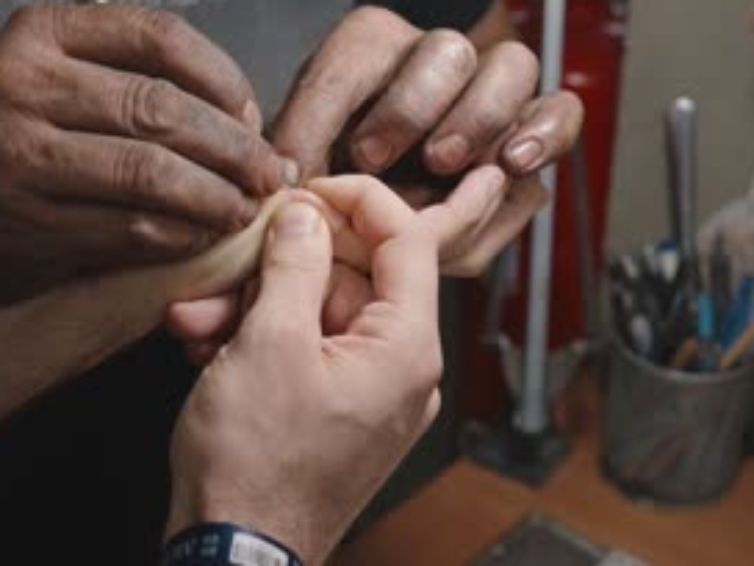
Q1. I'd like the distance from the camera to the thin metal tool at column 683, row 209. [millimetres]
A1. ~1157 millimetres

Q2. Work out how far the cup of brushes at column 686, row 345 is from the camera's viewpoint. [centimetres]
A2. ~116.1 centimetres

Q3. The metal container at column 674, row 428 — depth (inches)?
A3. ~46.1 inches

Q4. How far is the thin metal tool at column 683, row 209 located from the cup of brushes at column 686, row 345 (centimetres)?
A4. ~8.8 centimetres

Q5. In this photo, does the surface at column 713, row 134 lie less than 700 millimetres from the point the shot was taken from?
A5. no

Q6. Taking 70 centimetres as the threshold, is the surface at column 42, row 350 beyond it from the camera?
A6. yes

